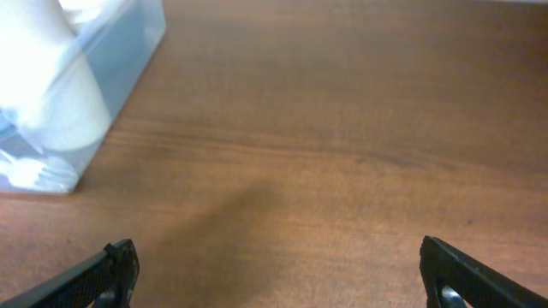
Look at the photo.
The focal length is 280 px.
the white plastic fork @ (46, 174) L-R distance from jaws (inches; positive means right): -7.0
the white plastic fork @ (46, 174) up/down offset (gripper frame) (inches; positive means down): 1.4
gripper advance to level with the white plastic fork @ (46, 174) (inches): 4.6
